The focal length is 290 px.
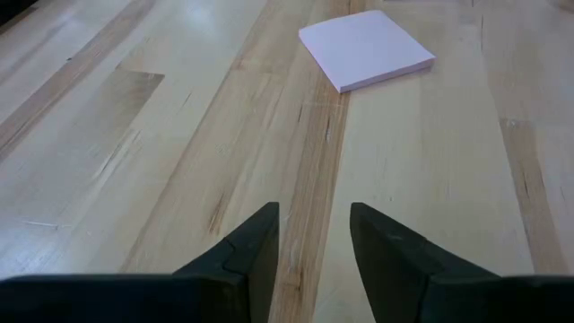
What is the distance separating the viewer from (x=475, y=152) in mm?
170

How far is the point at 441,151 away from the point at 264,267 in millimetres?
141

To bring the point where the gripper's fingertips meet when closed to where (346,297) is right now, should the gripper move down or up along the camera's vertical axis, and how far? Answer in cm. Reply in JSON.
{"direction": "down", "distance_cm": 4.0}

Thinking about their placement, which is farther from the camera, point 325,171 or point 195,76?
point 195,76

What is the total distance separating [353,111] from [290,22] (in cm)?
11.8

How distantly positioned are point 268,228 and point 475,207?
0.407ft

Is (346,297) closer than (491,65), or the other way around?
(346,297)

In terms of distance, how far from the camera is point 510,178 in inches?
6.28

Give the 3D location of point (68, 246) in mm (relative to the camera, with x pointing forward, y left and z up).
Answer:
(147, 113, -42)

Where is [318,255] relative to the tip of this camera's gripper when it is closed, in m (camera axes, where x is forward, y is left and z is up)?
(0.029, -0.004, -0.024)

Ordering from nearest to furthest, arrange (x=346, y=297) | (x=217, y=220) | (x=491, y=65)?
1. (x=346, y=297)
2. (x=217, y=220)
3. (x=491, y=65)

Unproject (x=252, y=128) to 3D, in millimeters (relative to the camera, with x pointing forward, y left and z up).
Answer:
(186, 24, 23)

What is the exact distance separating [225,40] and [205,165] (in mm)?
127

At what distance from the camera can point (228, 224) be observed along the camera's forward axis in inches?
5.88

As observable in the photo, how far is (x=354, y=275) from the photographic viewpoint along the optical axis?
13.3 cm

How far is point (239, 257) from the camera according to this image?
0.06 meters

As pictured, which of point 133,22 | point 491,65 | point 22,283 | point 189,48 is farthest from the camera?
point 133,22

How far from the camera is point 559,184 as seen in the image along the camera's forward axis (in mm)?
157

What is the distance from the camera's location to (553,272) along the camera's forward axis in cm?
13.1

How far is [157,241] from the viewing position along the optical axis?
0.479 ft

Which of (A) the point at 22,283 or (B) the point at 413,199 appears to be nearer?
(A) the point at 22,283

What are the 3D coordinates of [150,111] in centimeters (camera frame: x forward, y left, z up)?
(19.9, 9.6, 3.6)

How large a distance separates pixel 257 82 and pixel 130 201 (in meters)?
0.12

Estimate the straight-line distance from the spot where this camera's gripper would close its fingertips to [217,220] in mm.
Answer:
64

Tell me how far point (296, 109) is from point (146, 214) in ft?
0.36

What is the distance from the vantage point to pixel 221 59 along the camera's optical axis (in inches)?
9.00

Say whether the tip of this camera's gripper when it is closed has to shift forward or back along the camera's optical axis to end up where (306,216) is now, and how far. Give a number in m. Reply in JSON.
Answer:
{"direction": "forward", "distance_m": 0.041}
